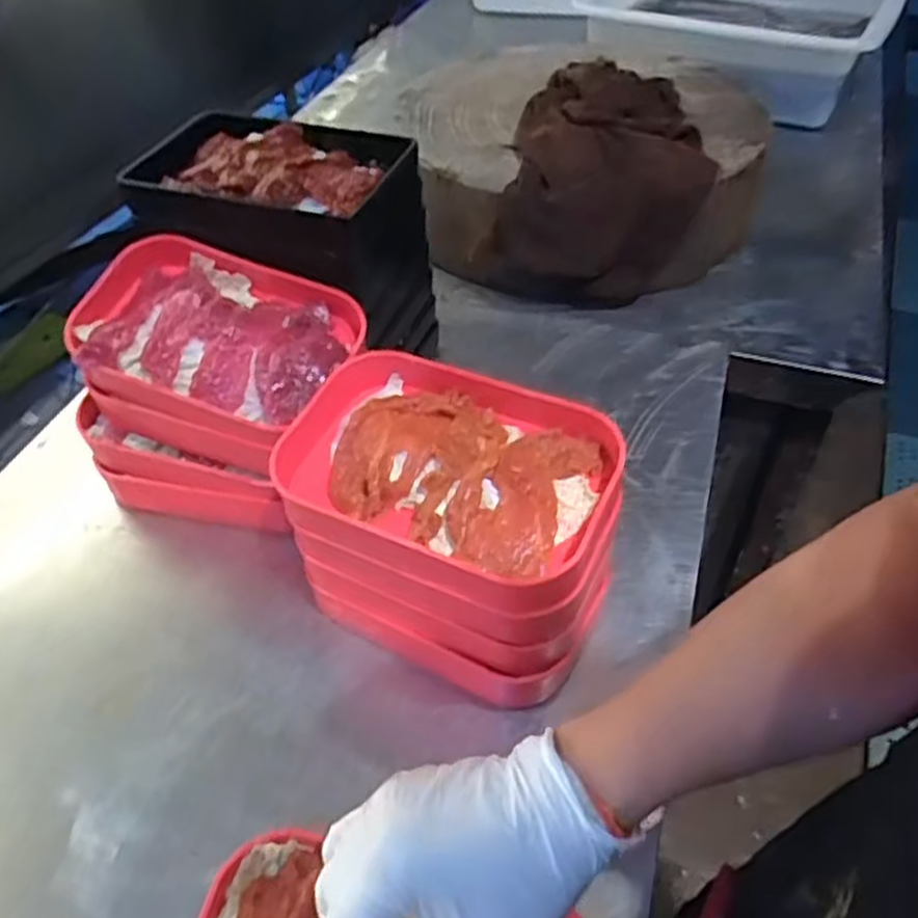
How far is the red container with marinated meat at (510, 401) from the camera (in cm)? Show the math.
Endpoints: (289, 427), (607, 521)
Physical size ≈ 18.8 cm
Size in pixels = √((607 - 289)² + (521 - 427)²) = 332 px
Focal length ≈ 800 px
Distance = focal length × physical size / size in pixels = 800 × 18.8 / 332 = 45.3 cm
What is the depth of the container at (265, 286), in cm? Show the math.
Endpoints: (108, 265), (358, 351)
Physical size ≈ 18.1 cm
Size in pixels = √((358 - 108)² + (351 - 265)²) = 264 px
Distance = focal length × physical size / size in pixels = 800 × 18.1 / 264 = 54.8 cm
